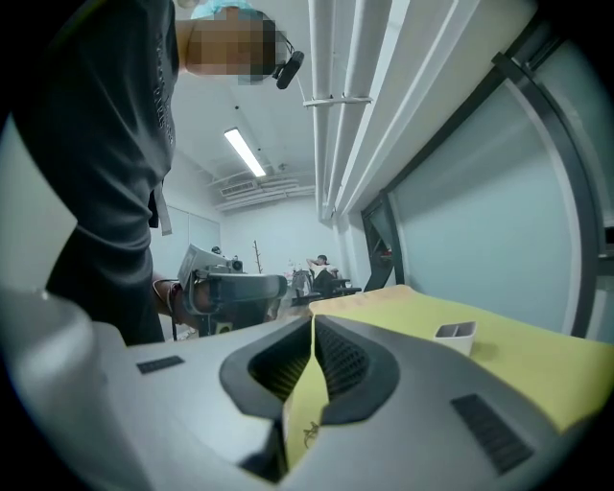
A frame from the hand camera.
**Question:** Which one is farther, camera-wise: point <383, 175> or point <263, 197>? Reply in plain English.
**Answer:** Of point <383, 175> and point <263, 197>, the one with the larger depth is point <263, 197>.

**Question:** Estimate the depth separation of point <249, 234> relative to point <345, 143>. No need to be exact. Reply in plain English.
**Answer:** Along the optical axis, point <249, 234> lies beyond point <345, 143> by 253 centimeters.

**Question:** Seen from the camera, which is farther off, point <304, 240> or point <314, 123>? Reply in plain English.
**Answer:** In this photo, of point <304, 240> and point <314, 123>, the more distant one is point <304, 240>.

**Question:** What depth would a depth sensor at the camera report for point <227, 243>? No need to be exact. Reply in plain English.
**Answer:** The camera sees point <227, 243> at a depth of 360 centimeters.

